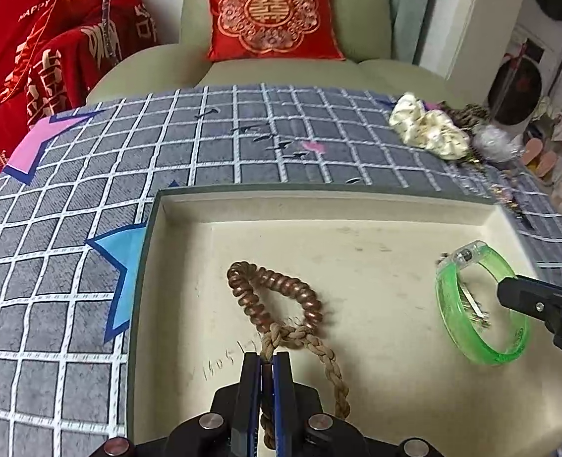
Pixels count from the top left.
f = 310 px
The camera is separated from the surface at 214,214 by 21.1 centimeters.
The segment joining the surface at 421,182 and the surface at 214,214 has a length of 20.6 centimeters.
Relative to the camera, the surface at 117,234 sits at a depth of 20.7 centimeters.
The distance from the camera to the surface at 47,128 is 32.6 centimeters.
